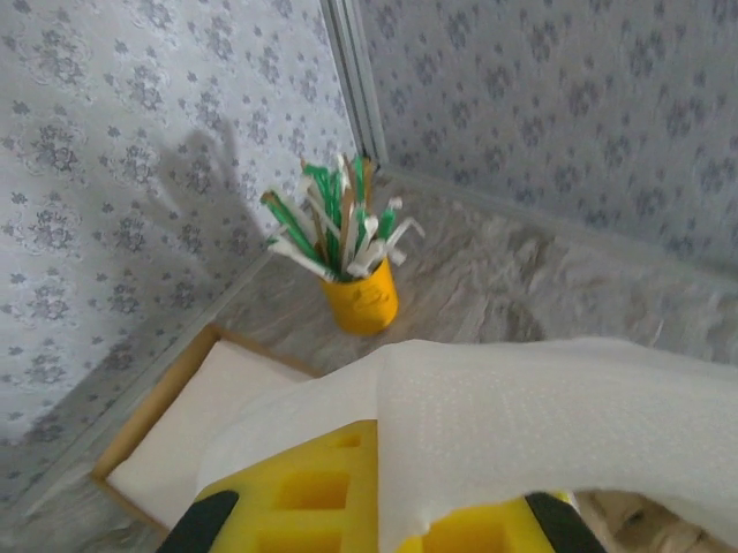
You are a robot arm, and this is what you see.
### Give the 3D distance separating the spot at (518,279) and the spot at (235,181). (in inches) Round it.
17

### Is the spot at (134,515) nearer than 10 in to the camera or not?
No.

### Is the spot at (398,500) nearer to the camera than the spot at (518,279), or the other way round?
spot at (398,500)

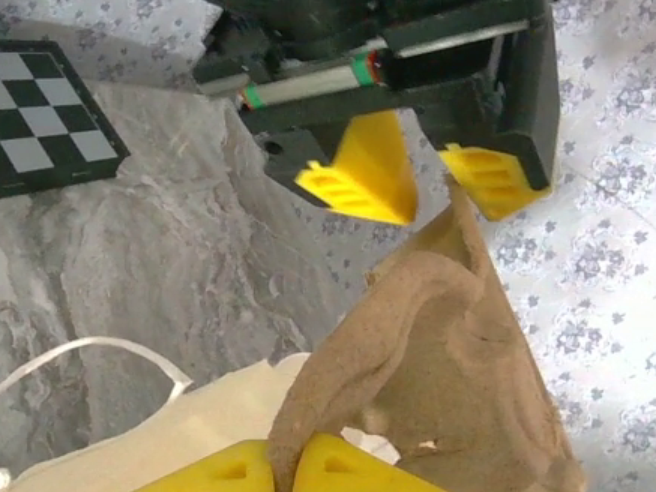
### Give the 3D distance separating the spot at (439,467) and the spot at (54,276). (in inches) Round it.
20

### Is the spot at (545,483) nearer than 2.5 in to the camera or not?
No.

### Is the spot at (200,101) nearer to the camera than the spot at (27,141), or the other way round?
spot at (27,141)

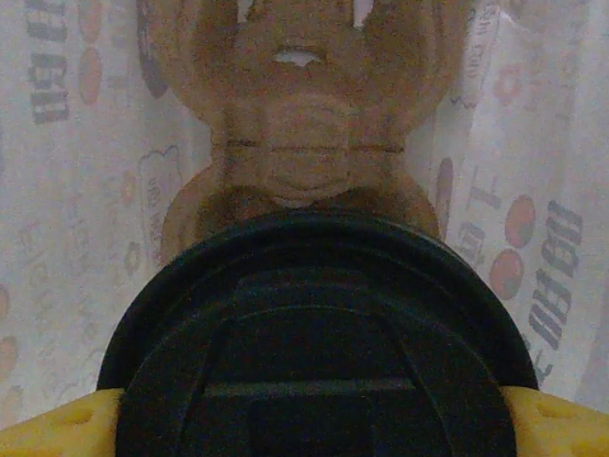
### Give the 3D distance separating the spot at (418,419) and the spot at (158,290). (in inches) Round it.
2

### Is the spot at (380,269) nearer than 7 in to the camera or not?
Yes.

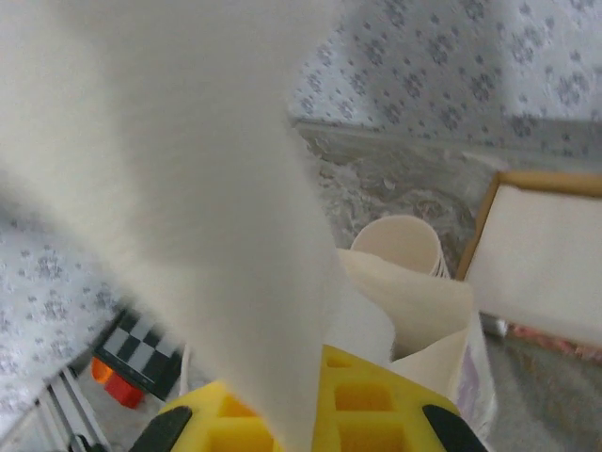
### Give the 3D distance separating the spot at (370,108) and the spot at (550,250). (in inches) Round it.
17

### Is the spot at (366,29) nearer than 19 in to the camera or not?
No.

